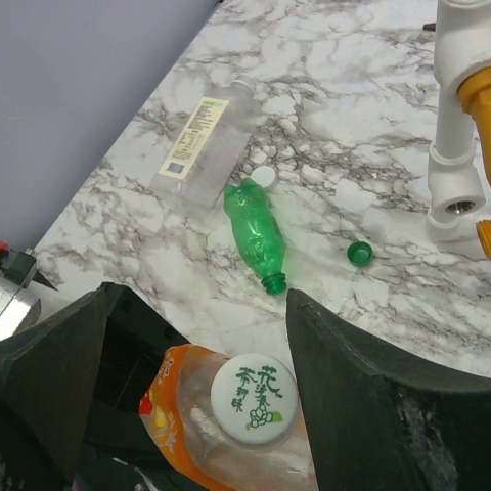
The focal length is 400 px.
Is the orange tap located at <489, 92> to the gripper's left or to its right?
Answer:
I'd say right.
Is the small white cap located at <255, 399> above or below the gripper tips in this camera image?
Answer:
The small white cap located at <255, 399> appears below the gripper tips in the camera image.
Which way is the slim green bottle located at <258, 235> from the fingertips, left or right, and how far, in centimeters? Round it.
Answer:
Just about 7 cm to the right.
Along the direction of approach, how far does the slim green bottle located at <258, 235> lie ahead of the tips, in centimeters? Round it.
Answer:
26 cm in the pointing direction.
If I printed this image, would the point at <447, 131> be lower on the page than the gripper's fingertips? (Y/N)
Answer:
N.
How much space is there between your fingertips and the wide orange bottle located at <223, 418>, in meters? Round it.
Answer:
roughly 0.04 m
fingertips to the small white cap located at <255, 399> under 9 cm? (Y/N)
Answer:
Y
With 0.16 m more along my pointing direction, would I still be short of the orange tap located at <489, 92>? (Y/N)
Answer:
N
